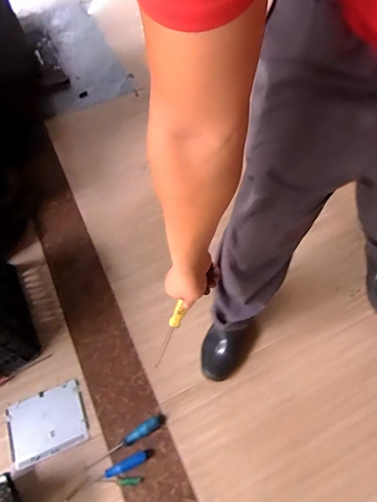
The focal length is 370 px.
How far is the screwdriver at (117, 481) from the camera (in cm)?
87.9
